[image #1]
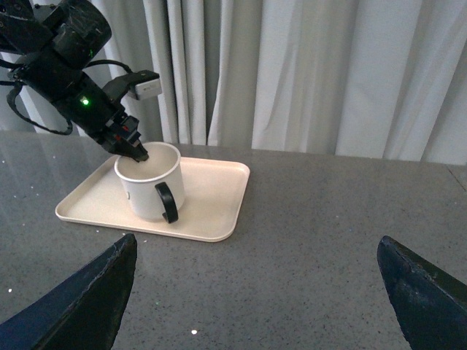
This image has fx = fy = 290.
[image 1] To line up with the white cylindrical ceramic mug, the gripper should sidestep left.
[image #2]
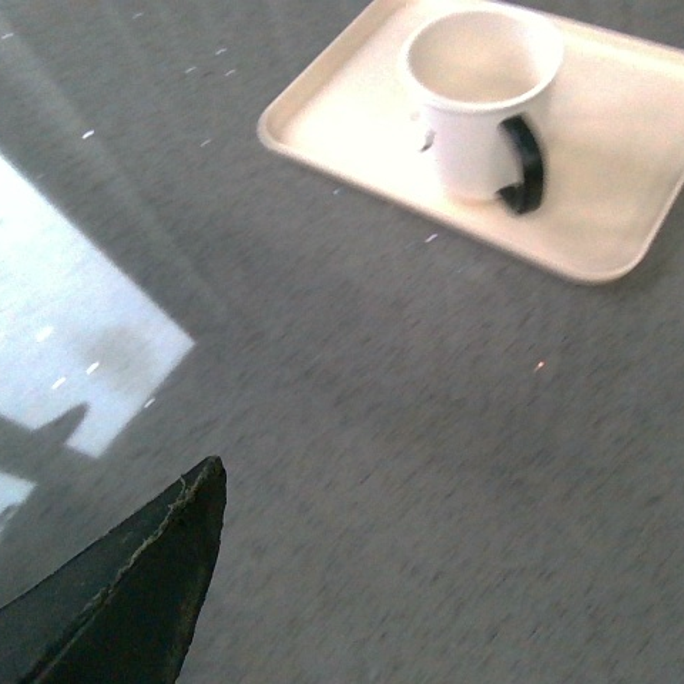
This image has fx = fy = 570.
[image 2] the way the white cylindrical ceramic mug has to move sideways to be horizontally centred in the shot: left.
